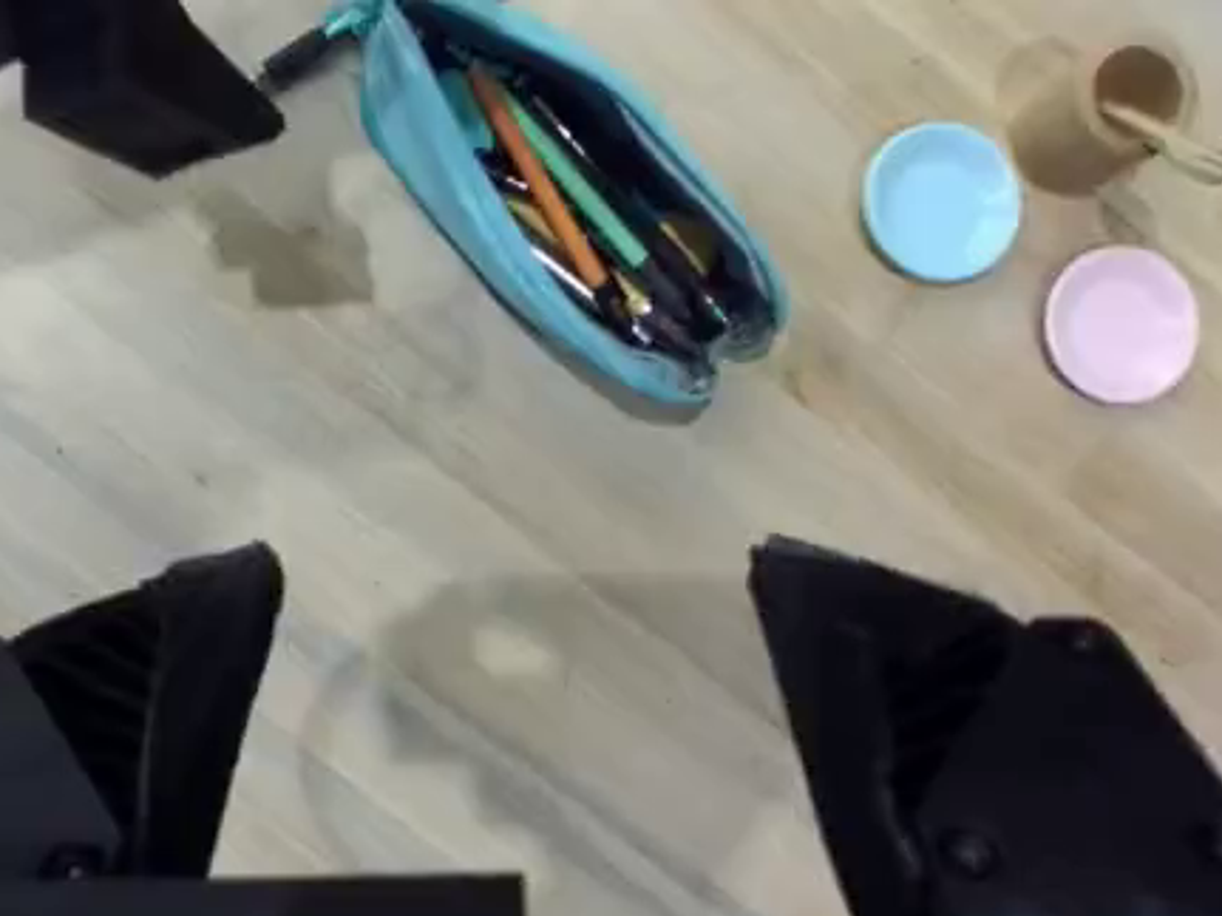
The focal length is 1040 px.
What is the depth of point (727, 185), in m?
0.521
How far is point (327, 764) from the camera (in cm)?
50.0
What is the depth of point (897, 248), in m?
0.511
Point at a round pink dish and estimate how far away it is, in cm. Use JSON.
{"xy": [1121, 319], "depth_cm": 52.2}
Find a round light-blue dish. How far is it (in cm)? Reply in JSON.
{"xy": [942, 199], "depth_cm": 51.8}
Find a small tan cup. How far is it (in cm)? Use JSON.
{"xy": [1092, 112], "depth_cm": 47.4}
